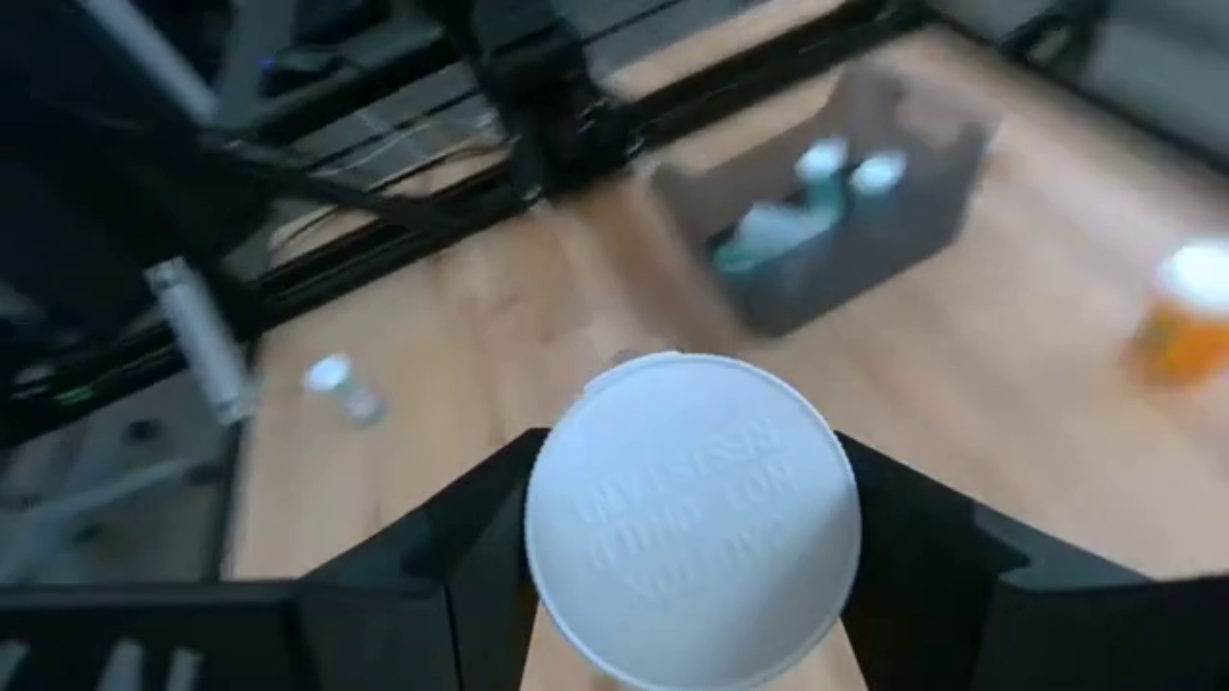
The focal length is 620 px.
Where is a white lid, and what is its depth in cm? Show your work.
Location: (694, 519)
Opposite edges: (527, 522), (859, 522)
Size in the image = 859 - 527 = 332 px
True size: about 4.4 cm
Depth = focal length * true size / size in the image = 620 * 4.4 / 332 = 8.2 cm
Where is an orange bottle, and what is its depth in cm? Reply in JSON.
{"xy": [1180, 344], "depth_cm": 31.2}
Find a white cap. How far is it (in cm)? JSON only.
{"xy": [876, 175], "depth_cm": 40.3}
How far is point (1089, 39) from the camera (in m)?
0.506
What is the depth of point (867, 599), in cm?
8.2
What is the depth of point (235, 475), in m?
0.498
